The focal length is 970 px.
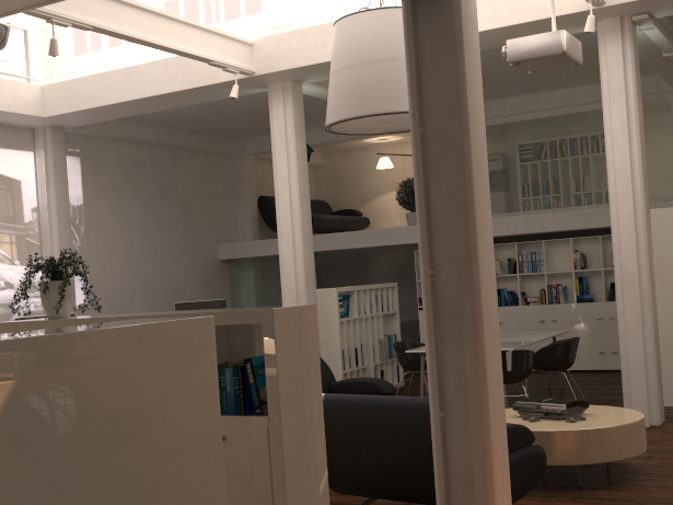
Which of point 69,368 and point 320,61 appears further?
point 320,61

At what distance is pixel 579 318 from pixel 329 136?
6.58 metres

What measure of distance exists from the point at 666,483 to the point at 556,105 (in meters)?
11.2

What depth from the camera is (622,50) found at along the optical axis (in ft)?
39.9

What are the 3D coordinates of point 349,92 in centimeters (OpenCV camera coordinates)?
(13, -161, 987)

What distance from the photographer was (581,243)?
18646mm

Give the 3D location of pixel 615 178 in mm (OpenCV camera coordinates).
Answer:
(3404, -907, 12197)

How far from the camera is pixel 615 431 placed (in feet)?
29.2

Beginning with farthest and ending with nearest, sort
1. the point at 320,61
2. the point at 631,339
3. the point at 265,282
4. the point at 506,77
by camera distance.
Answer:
the point at 265,282, the point at 506,77, the point at 320,61, the point at 631,339

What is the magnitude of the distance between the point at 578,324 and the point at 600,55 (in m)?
7.19

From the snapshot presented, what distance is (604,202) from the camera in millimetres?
18751

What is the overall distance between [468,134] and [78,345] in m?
3.24

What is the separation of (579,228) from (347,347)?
537 centimetres

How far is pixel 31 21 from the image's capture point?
16.7 metres

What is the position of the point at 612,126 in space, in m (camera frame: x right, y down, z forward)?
(3.36, -1.54, 12.20)

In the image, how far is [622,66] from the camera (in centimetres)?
1215

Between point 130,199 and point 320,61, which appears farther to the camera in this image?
point 130,199

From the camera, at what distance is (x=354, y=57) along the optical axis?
9899 mm

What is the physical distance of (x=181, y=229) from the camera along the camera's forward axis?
2025 centimetres

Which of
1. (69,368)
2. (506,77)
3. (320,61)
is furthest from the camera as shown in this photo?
(506,77)

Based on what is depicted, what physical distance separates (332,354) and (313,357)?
29.1 ft

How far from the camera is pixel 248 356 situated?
20.8 ft
